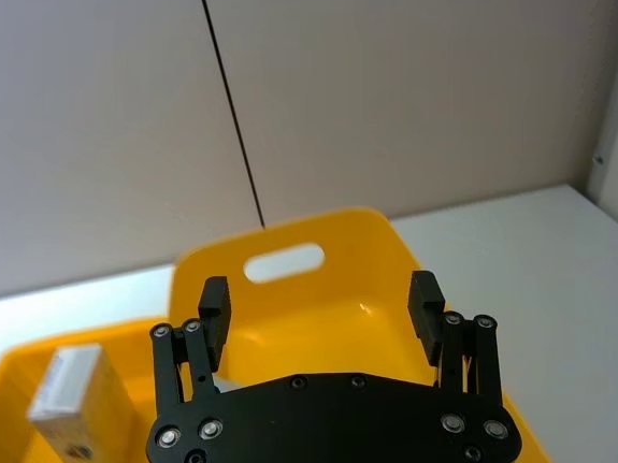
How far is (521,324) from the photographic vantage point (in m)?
0.418

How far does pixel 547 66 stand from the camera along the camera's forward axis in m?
0.485

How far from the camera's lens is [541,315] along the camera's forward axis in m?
0.424

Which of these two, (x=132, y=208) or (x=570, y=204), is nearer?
(x=132, y=208)

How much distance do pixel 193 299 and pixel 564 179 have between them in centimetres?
52.7

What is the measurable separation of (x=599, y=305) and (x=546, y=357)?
0.094m

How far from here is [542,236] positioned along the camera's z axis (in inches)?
20.44

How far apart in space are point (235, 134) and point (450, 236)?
0.964ft

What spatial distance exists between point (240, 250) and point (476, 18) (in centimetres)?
33.5

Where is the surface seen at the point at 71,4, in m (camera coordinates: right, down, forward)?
(-0.210, -0.201, 0.369)

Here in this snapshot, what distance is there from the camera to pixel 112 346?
38.8 centimetres

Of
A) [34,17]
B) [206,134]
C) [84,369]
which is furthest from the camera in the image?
[206,134]

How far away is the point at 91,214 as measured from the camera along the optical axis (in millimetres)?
495

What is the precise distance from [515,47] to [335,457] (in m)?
0.495

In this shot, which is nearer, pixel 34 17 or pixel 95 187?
pixel 34 17

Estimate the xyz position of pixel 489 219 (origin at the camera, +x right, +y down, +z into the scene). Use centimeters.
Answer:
(23.8, -1.6, 55.9)

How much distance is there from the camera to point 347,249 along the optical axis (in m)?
0.426

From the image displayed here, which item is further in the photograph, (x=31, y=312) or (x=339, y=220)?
(x=31, y=312)

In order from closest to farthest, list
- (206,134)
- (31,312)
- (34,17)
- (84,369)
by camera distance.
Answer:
(84,369)
(34,17)
(206,134)
(31,312)

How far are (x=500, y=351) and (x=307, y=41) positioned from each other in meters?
0.355

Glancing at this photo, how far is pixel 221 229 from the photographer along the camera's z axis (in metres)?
0.551

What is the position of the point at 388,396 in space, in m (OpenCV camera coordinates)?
(0.022, 0.045, 0.114)

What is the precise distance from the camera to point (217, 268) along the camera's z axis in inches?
15.41
